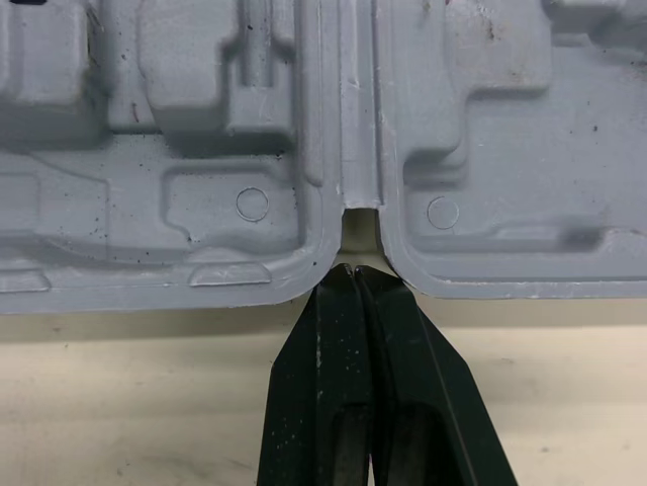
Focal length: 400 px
Input: Between the spot at pixel column 408, row 245 and the spot at pixel column 90, row 88, what's the distance? (Unit: mm) Number only.
Output: 77
Input: For this image, determine the depth of the spot at pixel column 90, row 88. (Unit: mm) Number only.
Output: 85
Input: Checking: how far is the spot at pixel column 408, row 245 from my camera right now? (Unit: mm) Number only.
Output: 84
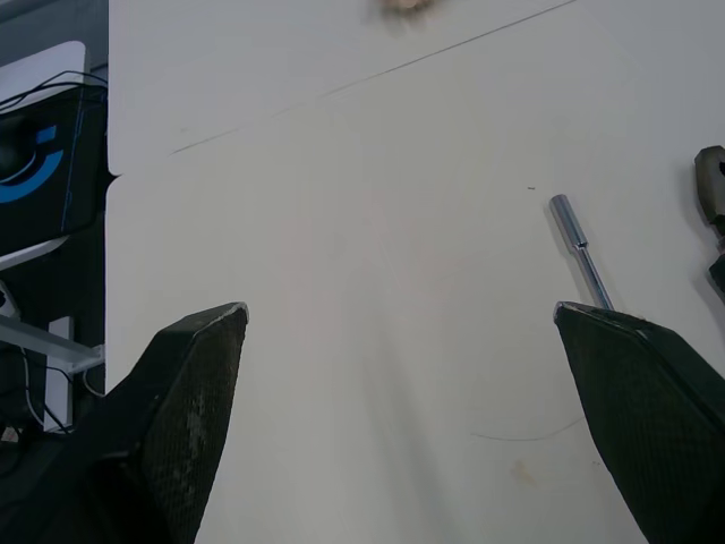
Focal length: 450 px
Input: Between the spot at pixel column 461, row 492 and the spot at pixel column 463, row 324, what's the distance? (Unit: mm) Number only.
Output: 80
Input: For this image, determine the depth of the spot at pixel column 372, row 451. (Unit: mm) Number only.
Output: 218
Input: Checking: how far is the spot at pixel column 59, row 122 from my camera right now? (Unit: mm) Number only.
Output: 566
